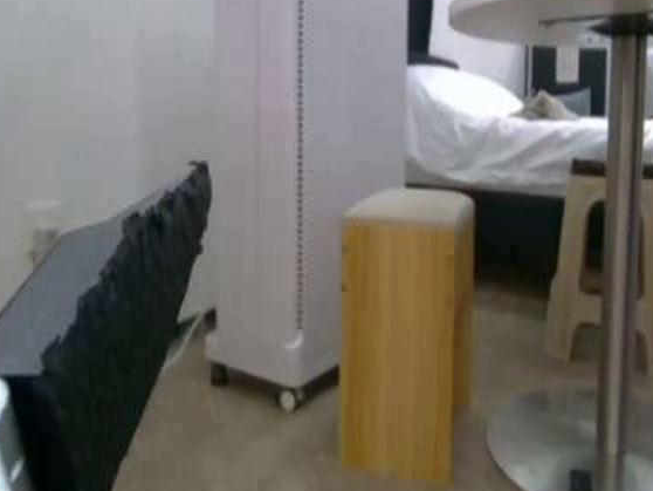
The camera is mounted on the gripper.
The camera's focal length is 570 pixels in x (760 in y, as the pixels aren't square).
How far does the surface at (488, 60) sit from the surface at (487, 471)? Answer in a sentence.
The estimated distance from the surface at (488, 60) to the surface at (487, 471) is 10.4 feet.
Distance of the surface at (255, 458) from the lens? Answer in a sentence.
Seen from the camera, the surface at (255, 458) lies at a depth of 4.1 feet.
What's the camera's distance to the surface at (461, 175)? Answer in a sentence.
Measured from the camera, the surface at (461, 175) is 7.5 feet away.
